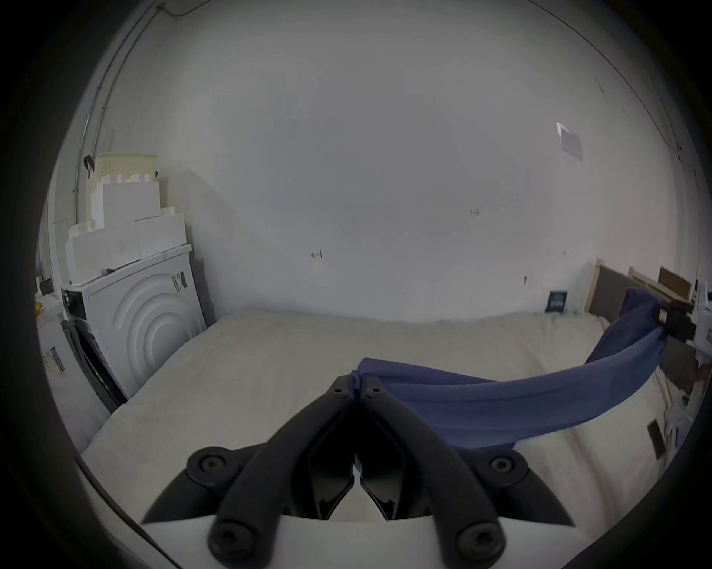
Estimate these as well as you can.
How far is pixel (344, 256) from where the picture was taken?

~33 inches

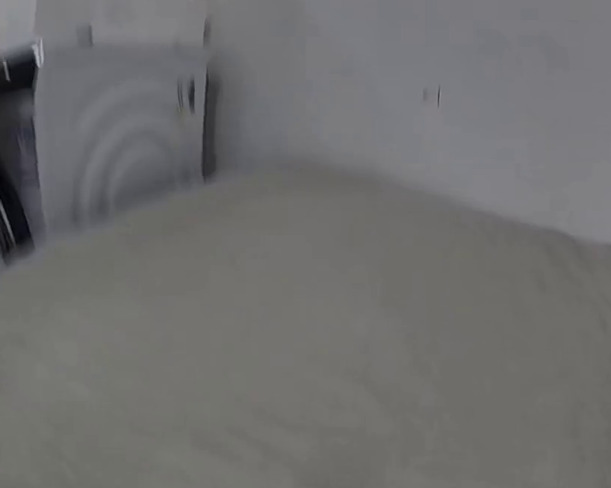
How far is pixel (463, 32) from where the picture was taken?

~38 inches

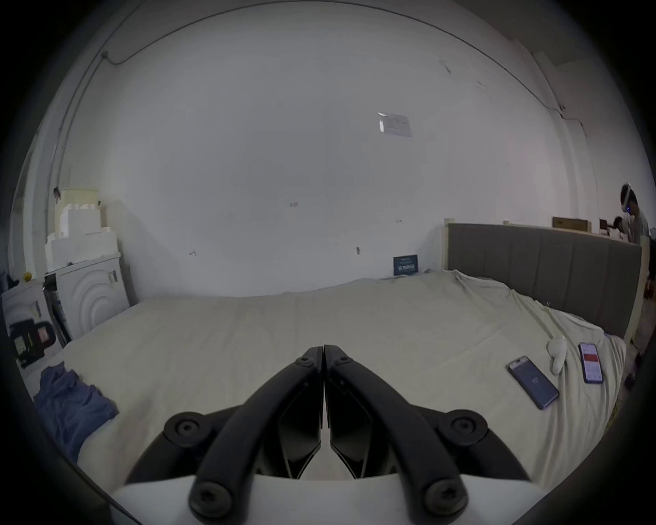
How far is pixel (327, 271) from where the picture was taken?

~43 inches

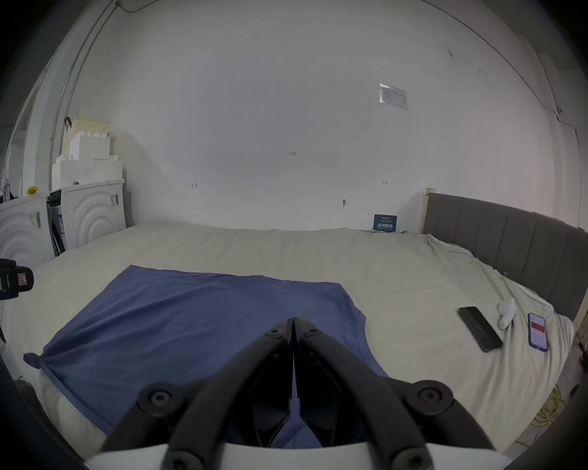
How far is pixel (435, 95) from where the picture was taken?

~37 inches

